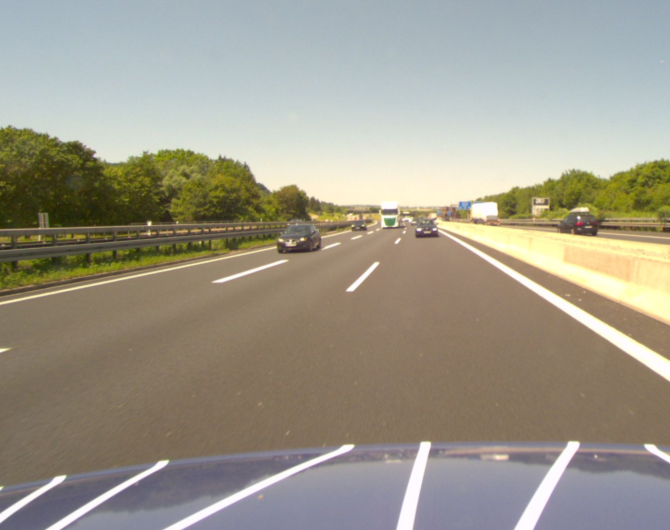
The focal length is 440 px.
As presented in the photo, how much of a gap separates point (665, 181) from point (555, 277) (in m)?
80.5

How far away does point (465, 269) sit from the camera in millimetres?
12847

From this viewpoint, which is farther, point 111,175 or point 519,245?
point 111,175

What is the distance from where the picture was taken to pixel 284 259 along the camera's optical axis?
66.6 ft

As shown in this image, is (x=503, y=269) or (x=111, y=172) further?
(x=111, y=172)

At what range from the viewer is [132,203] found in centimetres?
5820

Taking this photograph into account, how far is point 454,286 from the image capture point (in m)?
10.1

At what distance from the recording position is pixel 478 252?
1836cm

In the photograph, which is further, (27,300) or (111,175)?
(111,175)

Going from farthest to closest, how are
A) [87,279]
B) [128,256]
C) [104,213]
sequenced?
1. [104,213]
2. [128,256]
3. [87,279]

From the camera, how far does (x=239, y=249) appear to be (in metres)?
27.8

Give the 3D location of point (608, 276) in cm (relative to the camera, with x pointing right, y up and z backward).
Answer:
(497, -25, -715)

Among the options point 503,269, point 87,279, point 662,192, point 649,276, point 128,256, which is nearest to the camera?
point 649,276

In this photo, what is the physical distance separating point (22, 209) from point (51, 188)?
14.3ft

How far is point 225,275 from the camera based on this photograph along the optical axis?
50.4ft

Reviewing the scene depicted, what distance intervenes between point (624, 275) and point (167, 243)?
735 inches

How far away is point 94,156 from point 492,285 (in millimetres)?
48436

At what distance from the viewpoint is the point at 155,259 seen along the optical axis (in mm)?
19581

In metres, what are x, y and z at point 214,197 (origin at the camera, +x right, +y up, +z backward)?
(-17.91, 10.88, -74.12)

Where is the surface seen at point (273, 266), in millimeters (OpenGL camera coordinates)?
(-2034, -11, -17164)

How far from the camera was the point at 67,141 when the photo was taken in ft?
153

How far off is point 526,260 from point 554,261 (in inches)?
104

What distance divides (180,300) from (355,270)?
5.36m
